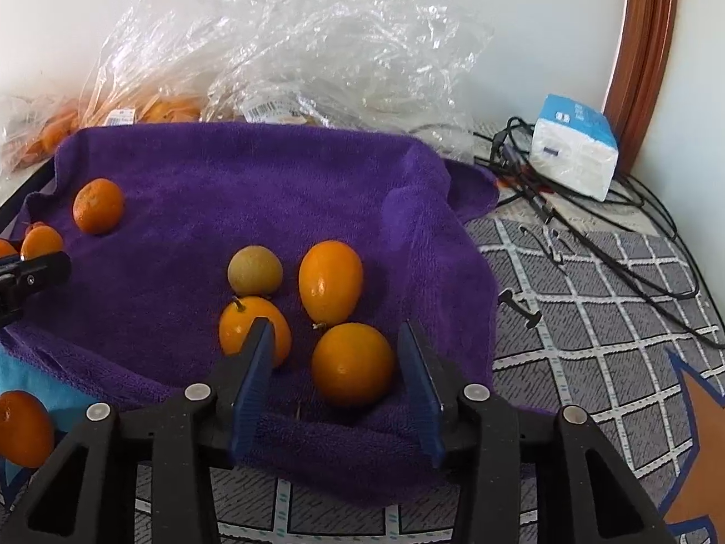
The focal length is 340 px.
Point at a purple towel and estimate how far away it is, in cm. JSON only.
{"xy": [219, 195], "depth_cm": 23.6}
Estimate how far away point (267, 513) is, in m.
0.099
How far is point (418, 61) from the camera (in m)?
0.284
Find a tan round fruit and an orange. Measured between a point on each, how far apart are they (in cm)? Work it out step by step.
Tan round fruit: pixel (254, 272), depth ≈ 16.1 cm
Orange: pixel (353, 363), depth ≈ 11.7 cm
Offset across the image ≈ 5.4 cm
Depth offset = 16.1 − 11.7 = 4.4 cm
Distance = √(offset across the image² + depth offset²) = √(5.4² + 4.4²) = 7.0 cm
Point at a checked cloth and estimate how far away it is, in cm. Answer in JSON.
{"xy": [580, 307], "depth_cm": 16.9}
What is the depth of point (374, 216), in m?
0.224
